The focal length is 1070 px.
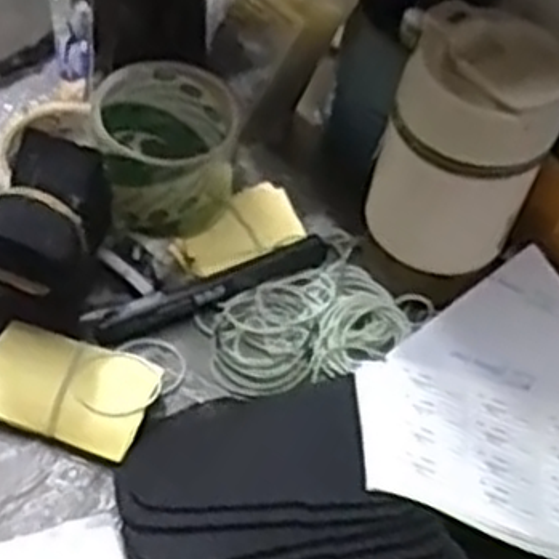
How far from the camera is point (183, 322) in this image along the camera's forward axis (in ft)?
2.007

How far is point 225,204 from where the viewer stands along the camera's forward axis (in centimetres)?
65.2

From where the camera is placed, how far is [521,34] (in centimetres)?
55.4

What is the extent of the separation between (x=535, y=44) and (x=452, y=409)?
0.615ft

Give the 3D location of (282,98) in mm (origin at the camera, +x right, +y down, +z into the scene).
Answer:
(1, -113, 688)

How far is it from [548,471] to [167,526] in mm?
204

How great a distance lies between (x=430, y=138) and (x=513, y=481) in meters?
0.180

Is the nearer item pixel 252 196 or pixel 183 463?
pixel 183 463

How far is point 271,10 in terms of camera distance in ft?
2.101

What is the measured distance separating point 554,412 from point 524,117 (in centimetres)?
16.8

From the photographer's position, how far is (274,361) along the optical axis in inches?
23.69

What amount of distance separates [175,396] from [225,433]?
4.2 cm

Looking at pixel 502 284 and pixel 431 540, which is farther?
pixel 502 284

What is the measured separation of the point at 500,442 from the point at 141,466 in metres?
0.190

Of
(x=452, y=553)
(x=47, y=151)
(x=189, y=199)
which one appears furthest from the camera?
(x=189, y=199)

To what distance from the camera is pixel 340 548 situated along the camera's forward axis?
0.497 m

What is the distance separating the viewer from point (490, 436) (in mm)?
570

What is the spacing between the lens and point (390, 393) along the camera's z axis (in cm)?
56.3

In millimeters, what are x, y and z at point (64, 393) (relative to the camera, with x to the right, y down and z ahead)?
(-115, 61, 562)

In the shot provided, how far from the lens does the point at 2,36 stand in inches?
28.53

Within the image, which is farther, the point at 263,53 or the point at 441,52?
the point at 263,53

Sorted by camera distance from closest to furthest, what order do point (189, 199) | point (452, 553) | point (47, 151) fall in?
point (452, 553) < point (47, 151) < point (189, 199)

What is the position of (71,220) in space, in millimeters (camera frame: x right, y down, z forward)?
(-109, -31, 558)
